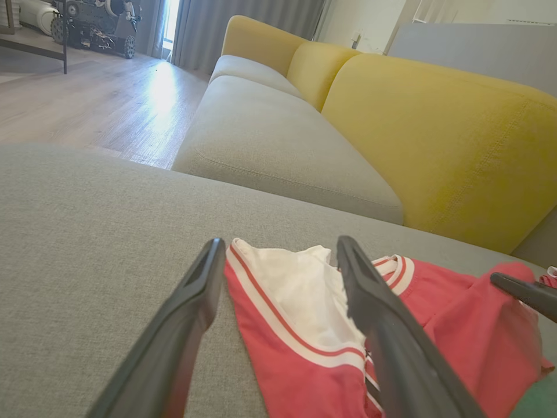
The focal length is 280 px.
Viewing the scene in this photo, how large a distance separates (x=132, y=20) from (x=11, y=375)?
11.037 ft

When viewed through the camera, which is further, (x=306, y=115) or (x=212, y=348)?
(x=306, y=115)

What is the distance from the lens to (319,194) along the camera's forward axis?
0.632 metres

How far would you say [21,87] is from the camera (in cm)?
139.5

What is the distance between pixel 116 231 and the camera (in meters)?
0.259

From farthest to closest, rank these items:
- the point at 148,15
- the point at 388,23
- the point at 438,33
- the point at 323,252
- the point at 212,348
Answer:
the point at 148,15
the point at 388,23
the point at 438,33
the point at 323,252
the point at 212,348

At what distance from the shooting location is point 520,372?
0.195m

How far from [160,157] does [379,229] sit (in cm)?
105.3

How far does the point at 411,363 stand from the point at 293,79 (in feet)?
8.092

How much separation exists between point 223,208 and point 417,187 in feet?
1.937

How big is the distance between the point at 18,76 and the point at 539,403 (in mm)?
2263

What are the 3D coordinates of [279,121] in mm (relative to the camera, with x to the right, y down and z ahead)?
(3, -266, 877)

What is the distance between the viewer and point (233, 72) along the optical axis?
1678 mm

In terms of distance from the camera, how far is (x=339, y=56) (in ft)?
5.176

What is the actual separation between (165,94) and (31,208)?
208.0 cm

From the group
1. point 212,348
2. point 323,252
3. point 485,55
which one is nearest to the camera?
point 212,348

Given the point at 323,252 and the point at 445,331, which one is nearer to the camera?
the point at 445,331

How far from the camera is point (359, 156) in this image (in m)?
0.933

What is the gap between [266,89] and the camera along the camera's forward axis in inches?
53.11

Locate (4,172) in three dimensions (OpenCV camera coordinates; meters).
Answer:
(-0.294, -0.040, 0.295)

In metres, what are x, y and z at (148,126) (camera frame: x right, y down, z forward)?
(-0.669, -0.424, 1.474)

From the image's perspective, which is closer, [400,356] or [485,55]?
[400,356]

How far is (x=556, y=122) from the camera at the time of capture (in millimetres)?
573
